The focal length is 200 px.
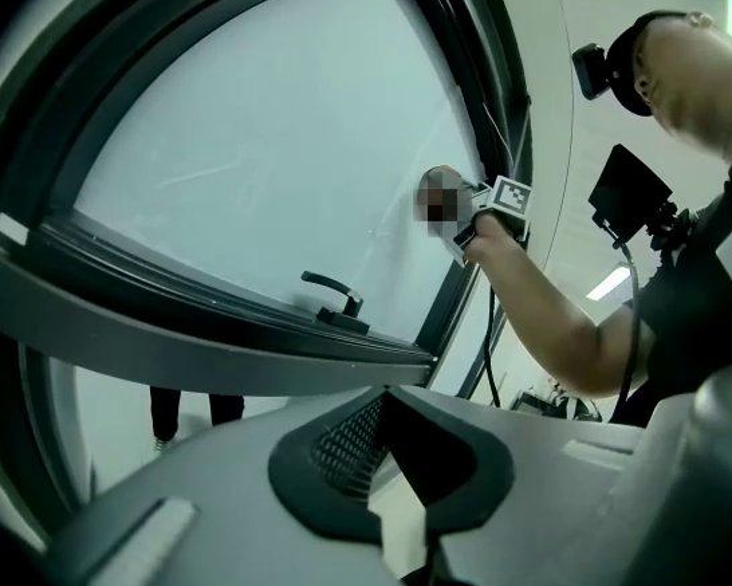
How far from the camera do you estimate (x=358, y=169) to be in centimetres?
31.6

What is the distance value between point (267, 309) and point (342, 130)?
28.8 cm

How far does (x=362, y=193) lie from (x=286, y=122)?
16.8 centimetres

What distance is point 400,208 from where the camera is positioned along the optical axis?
16.46 inches

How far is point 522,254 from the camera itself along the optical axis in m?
0.255

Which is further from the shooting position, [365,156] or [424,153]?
[424,153]

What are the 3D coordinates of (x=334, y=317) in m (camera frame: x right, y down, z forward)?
(-0.050, 0.038, 0.320)

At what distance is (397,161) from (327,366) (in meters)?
0.409

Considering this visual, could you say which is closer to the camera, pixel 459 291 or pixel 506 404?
pixel 459 291

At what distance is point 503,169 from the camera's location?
0.603m

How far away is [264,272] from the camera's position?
273 millimetres

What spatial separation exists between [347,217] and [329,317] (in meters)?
0.170

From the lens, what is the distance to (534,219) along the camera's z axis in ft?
5.992

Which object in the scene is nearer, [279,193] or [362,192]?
[279,193]

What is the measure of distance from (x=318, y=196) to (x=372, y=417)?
0.296m

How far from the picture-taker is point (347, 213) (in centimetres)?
33.4

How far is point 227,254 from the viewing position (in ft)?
0.755

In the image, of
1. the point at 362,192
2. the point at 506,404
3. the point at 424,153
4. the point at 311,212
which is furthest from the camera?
the point at 506,404

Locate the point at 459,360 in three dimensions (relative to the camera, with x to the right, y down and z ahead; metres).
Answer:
(0.671, 0.494, 1.337)

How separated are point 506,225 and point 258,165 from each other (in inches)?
14.48

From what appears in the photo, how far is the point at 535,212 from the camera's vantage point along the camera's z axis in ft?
5.638

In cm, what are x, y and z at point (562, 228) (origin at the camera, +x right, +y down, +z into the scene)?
(234.4, -78.7, 172.6)

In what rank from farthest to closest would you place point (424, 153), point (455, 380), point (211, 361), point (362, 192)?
point (455, 380) → point (424, 153) → point (362, 192) → point (211, 361)
